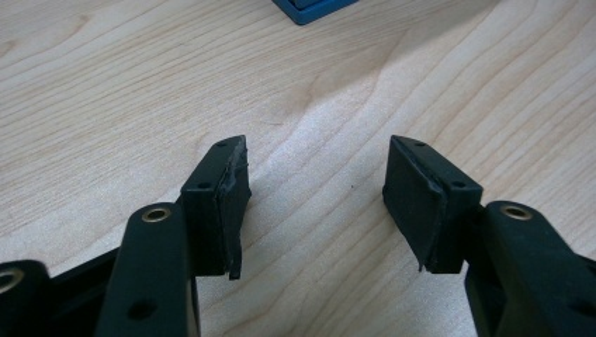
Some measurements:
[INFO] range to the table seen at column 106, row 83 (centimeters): 13.0
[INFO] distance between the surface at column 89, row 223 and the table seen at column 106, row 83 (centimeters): 6.3
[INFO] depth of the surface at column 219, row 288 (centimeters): 9.4
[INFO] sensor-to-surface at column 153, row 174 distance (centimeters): 11.1
